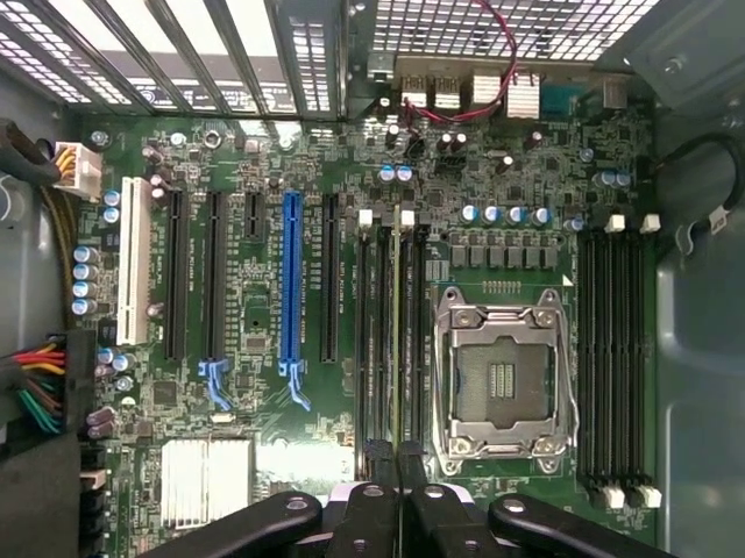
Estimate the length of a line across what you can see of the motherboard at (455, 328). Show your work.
Real size ≈ 30.7 cm
Edges: (99, 338), (653, 323)
Apparent size = sqrt((653 - 99)^2 + (338 - 323)^2) = 554 px
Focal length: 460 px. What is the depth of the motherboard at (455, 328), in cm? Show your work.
Distance from the camera = focal length * real size / apparent size = 460 * 30.7 / 554 = 25.5 cm
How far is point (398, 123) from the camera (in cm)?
25.8
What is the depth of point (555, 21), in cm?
19.4
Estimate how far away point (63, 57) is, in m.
0.191
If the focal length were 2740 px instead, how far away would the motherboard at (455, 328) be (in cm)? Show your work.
Distance from the camera = focal length * real size / apparent size = 2740 * 30.7 / 554 = 151.8 cm
